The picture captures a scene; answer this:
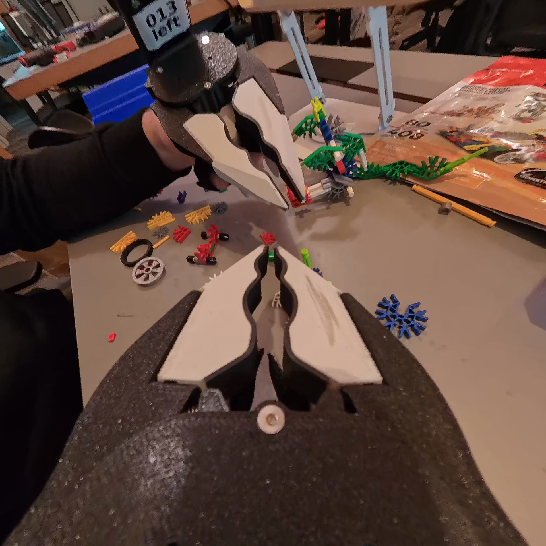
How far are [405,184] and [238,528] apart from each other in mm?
326

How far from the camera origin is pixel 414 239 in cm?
23.0

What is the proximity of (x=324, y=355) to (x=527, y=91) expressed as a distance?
481 millimetres

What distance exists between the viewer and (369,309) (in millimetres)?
201

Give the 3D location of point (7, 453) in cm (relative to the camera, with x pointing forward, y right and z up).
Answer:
(20.6, -23.8, -16.2)

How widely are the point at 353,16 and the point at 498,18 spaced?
5.584 ft

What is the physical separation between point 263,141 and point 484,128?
1.014ft

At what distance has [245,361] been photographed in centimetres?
6.9

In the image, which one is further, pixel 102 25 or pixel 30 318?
pixel 102 25

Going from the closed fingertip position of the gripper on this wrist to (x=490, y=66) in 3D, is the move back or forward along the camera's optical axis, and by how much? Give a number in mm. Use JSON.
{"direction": "forward", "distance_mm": 223}

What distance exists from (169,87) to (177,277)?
0.592 ft

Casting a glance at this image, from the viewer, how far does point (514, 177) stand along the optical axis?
226 millimetres

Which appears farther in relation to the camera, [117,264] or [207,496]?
[117,264]

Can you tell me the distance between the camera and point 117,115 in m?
0.372

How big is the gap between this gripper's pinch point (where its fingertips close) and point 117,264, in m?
0.264

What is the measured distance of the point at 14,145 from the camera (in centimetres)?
355.0

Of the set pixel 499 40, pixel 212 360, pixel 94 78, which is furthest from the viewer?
pixel 499 40

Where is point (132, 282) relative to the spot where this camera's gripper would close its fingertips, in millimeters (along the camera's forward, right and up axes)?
(133, -176, -26)

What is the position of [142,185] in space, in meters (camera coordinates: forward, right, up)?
(0.316, -0.180, 0.121)

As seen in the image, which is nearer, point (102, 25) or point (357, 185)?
point (357, 185)

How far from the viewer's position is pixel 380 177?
0.291 metres

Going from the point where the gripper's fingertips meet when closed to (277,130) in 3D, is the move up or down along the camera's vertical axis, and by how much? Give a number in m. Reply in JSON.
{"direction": "up", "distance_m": 0.090}

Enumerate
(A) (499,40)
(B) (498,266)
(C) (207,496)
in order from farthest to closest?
(A) (499,40) → (B) (498,266) → (C) (207,496)

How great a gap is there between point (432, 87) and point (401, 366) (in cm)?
52.0

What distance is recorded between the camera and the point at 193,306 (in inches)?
3.46

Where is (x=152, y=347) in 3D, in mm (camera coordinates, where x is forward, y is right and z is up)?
(72, -38, -23)

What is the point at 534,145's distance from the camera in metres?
0.252
